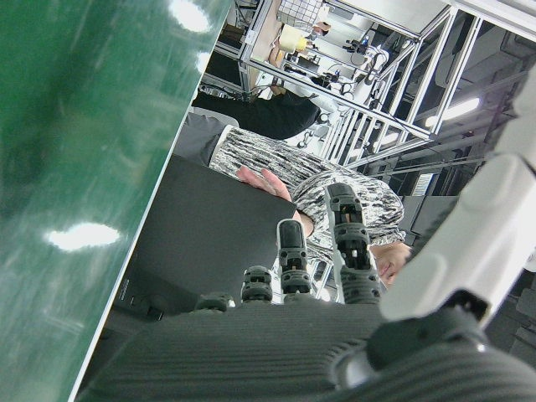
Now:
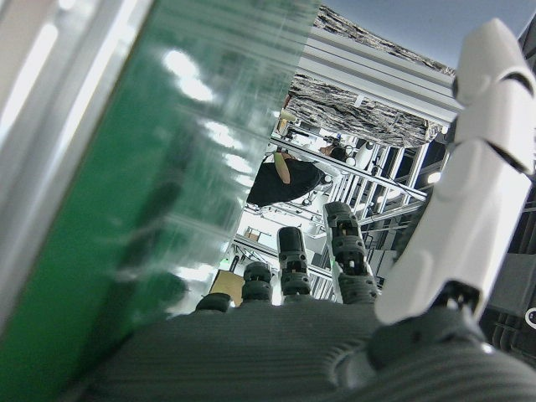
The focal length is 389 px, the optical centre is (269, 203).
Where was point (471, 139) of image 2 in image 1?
moved
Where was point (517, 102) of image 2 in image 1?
out of view
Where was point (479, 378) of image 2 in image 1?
on the gripper
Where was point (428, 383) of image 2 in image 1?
on the gripper
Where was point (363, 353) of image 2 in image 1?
on the gripper
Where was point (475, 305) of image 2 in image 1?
on the gripper
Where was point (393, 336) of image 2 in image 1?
on the gripper
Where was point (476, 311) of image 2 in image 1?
on the gripper
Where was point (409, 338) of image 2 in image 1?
on the gripper
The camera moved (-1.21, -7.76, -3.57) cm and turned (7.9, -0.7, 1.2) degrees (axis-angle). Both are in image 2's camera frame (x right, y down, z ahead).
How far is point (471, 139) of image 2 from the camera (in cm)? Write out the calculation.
Same point in image 1: it moved, so can't triangulate
Estimated depth: about 10.4 cm
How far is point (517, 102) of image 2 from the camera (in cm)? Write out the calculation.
Same point in image 1: out of view, so can't triangulate
Estimated depth: about 10.4 cm
